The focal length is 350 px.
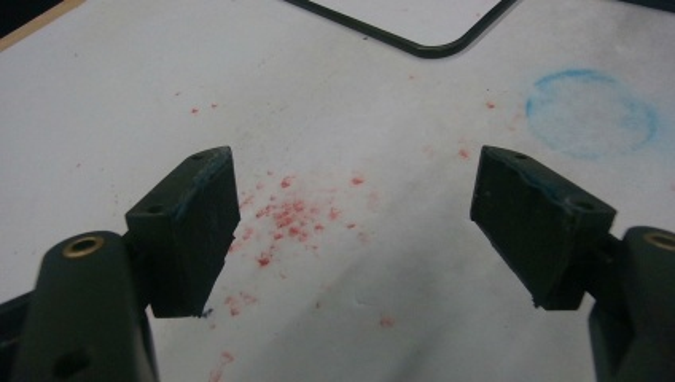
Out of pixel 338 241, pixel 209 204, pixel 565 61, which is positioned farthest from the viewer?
pixel 565 61

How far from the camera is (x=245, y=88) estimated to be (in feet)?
0.646

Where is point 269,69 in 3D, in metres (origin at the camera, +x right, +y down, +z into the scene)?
(-0.040, -0.071, 0.202)

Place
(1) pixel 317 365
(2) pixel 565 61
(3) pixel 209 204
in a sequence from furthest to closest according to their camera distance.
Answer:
(2) pixel 565 61 → (1) pixel 317 365 → (3) pixel 209 204

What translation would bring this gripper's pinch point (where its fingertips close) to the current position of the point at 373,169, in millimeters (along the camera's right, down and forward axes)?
(11, -5, 41)

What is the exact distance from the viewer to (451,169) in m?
0.141

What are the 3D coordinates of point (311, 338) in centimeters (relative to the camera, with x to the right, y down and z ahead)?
(-0.9, 5.1, 11.9)

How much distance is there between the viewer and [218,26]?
24.0 centimetres

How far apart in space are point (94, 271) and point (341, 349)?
0.078 meters

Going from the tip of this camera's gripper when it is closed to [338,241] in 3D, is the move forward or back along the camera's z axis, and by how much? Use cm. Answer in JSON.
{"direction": "forward", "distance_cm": 2.7}

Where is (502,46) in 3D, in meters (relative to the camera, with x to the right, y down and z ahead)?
(0.081, -0.072, 0.170)

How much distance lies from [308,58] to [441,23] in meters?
0.075

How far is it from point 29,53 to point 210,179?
313 mm

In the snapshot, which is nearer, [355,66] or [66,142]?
[355,66]

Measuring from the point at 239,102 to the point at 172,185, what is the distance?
0.391ft

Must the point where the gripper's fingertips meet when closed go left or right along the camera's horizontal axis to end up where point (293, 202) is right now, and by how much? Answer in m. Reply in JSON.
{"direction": "left", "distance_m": 0.024}

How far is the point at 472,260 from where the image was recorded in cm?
12.0

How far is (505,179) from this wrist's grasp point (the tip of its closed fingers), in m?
0.043

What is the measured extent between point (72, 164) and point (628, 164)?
268mm

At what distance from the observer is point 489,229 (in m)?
0.100

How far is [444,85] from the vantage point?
0.165 metres

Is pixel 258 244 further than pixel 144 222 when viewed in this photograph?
Yes

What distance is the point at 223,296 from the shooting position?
0.134 metres

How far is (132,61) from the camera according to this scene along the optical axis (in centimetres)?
24.1

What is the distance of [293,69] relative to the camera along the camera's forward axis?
197 millimetres

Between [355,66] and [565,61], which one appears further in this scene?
[355,66]

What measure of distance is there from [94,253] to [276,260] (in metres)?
0.073
